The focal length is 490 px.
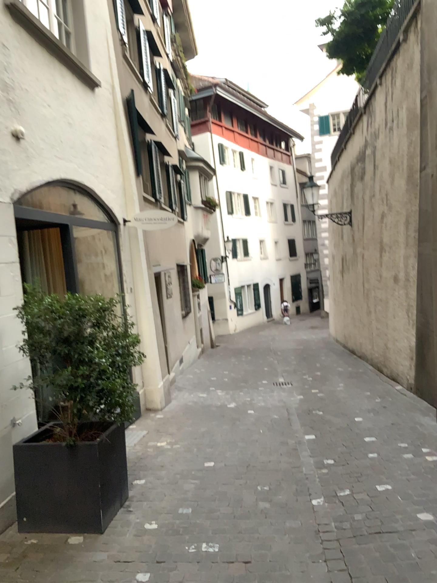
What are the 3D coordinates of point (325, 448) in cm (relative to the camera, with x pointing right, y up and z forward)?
(101, -151, 464)

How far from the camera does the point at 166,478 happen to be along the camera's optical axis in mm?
4109

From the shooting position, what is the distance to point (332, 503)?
3.48 metres

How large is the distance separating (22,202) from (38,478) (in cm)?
215

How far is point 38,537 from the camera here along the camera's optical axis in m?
3.24

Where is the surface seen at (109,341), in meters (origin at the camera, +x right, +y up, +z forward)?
(-0.80, -0.38, 3.54)

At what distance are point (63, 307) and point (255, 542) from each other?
1.93 metres

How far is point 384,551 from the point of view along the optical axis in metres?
2.79

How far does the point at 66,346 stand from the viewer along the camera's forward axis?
11.0 feet

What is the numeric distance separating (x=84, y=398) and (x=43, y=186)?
2.09 metres

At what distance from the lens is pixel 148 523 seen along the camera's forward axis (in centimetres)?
332

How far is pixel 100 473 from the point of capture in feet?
11.1

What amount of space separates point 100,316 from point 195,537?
1634 millimetres

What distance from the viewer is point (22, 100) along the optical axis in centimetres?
409

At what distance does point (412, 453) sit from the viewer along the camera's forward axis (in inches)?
169

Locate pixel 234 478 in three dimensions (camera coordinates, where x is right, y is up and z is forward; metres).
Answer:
(0.13, -1.57, 4.06)
